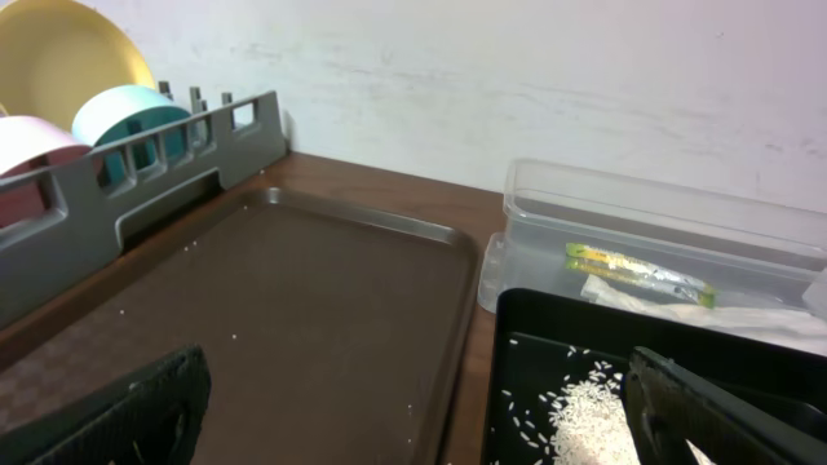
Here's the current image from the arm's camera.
Does the brown tray located at (317, 289) lie left or right of the jaws?
Left

Compute the lateral displacement of the black tray located at (773, 375) from the center of the fingertips. Measure in cm. No need to be exact.
Right 28 centimeters

In gripper-forward terms, how far away is the black tray located at (773, 375) from the tips? Measure in cm. No need to be exact.
17 centimeters

The brown tray located at (317, 289) — how far ahead of the fingertips along the approach axis? Measure in cm. No need to be exact.
25 centimeters

